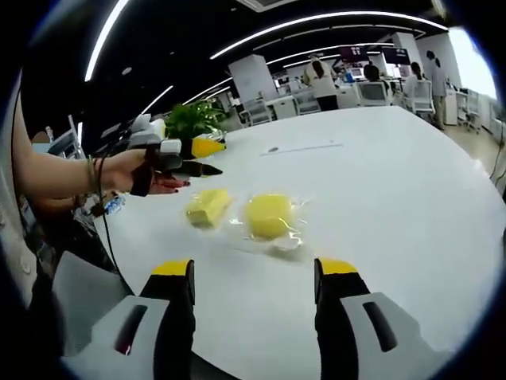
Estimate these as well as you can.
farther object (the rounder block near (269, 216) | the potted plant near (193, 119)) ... the potted plant
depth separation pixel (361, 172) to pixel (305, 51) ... 398 cm
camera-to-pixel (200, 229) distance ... 35 cm
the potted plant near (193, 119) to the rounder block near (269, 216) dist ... 69 cm
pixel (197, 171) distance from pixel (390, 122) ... 73 cm
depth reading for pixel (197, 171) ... 30 cm
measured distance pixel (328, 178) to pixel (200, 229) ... 30 cm
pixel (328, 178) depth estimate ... 34 cm
